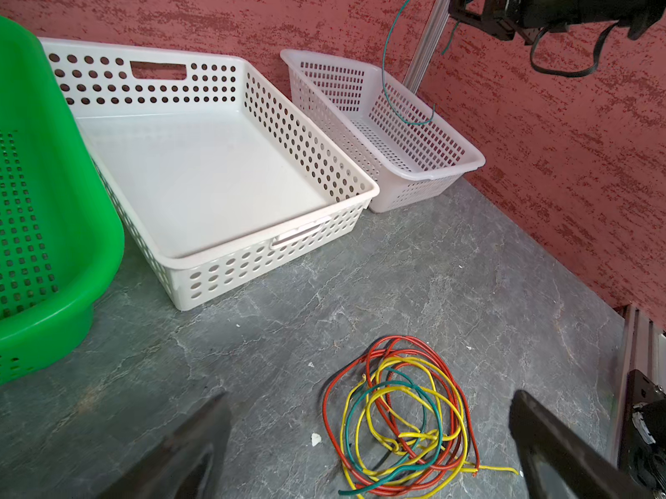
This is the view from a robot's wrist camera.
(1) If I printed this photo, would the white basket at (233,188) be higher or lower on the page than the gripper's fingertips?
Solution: In the photo, the white basket at (233,188) appears higher than the gripper's fingertips.
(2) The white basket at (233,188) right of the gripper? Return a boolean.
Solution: False
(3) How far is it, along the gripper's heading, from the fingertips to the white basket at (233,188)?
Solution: 313 millimetres or so.
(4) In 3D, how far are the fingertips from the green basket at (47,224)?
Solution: Around 347 millimetres, I'd say.
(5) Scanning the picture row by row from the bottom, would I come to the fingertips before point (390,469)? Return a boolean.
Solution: False.
